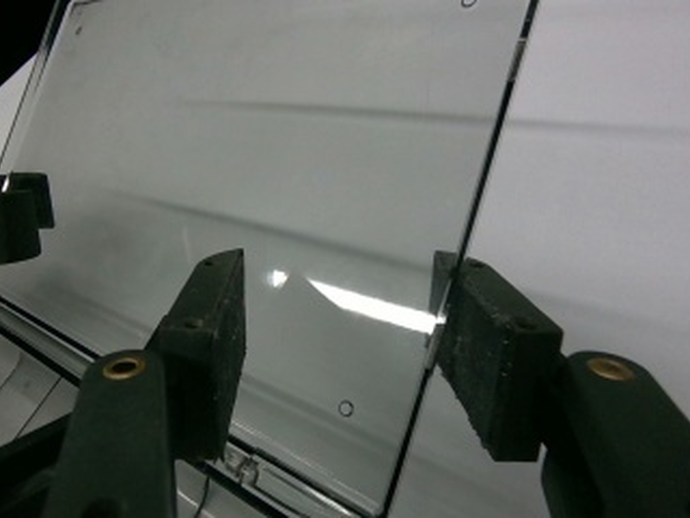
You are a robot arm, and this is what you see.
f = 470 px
### Using depth, how far is the lid @ (274, 141) from the spot at pixel (484, 361)?
0.15 m

### Report the depth value at the spot at pixel (563, 160).
Approximately 0.18 m.

### Give the 3D distance separating the spot at pixel (54, 437) and the spot at pixel (563, 160).
Straight line: 0.18 m.

### How far does the spot at pixel (606, 337) sit from the spot at pixel (76, 447)?
My estimate is 0.14 m.

### Please report the distance between the lens and the lid @ (274, 141).
Around 0.21 m.

### What's the distance to the spot at pixel (76, 447) from the camera position?
0.05 m or so.

